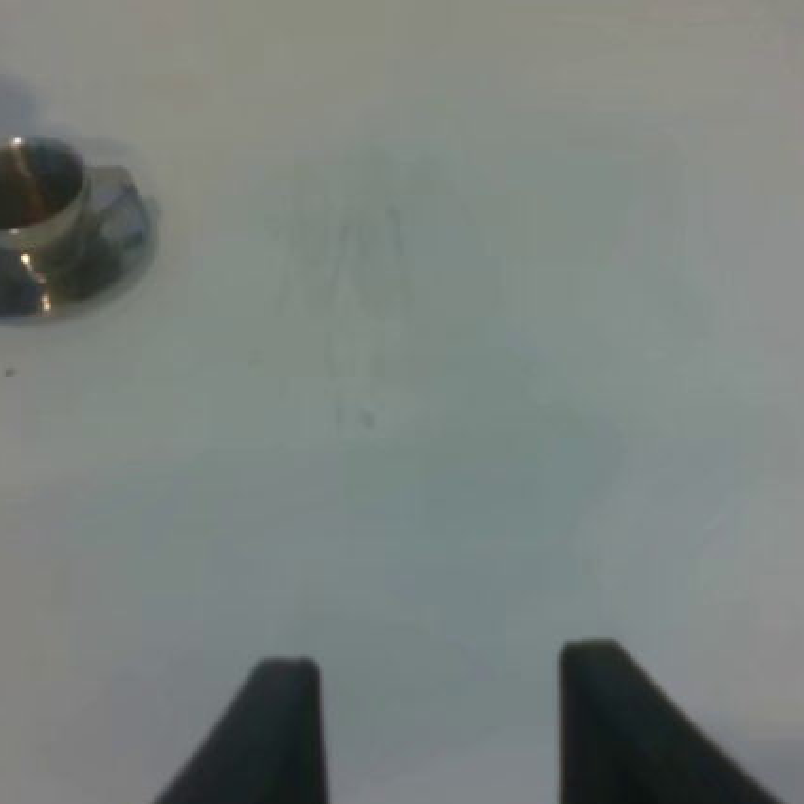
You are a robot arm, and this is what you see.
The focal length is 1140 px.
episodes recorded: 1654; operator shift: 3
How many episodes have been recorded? 1654 episodes
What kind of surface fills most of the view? A smudged, pale grey-white surface
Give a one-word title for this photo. Tabletop
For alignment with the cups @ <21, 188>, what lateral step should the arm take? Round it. The lateral offset of the cups @ <21, 188> from the gripper fingertips is 16 centimeters left.
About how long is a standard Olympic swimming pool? An Olympic swimming pool is 50 metres long.
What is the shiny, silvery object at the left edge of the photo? A metal cup on a saucer
